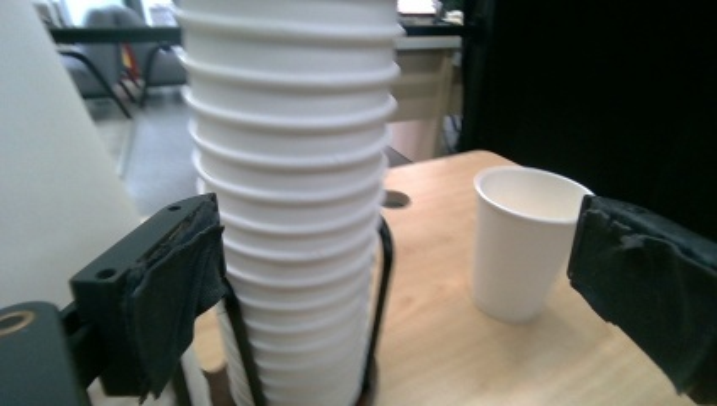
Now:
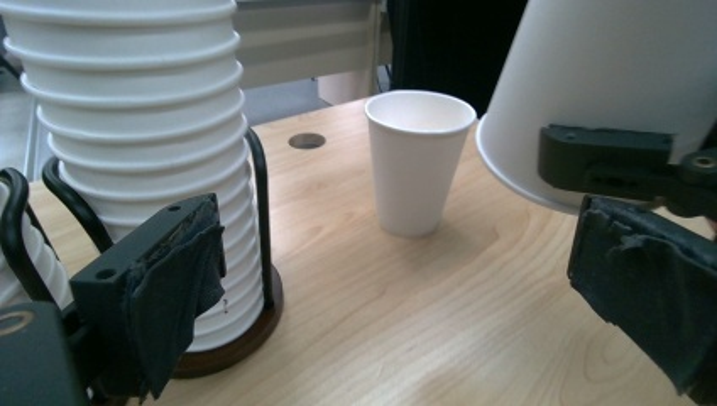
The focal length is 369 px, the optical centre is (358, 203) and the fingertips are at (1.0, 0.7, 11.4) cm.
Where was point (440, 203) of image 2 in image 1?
[543, 290]
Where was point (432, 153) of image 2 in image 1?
[540, 239]
